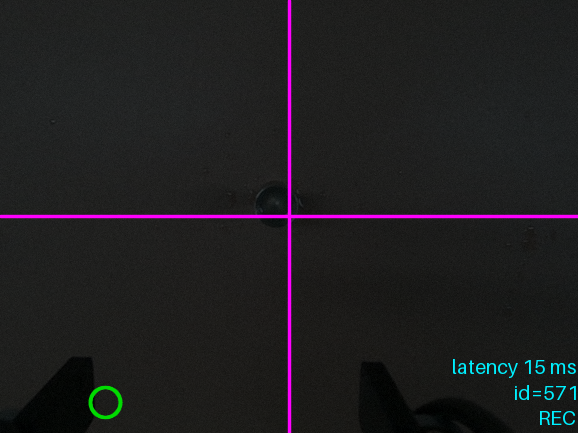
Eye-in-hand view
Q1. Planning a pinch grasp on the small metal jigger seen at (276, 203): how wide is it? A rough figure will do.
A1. 52 mm

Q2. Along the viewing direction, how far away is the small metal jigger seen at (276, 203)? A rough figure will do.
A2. 509 mm

